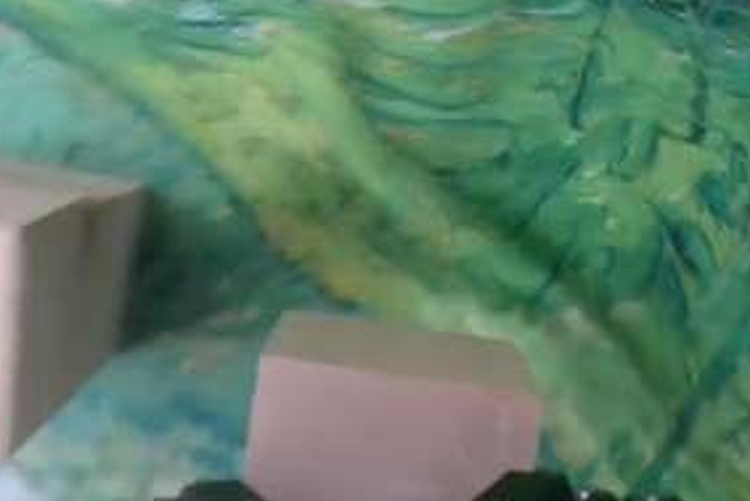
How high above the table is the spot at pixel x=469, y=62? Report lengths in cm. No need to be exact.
0
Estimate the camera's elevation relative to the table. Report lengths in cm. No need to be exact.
38
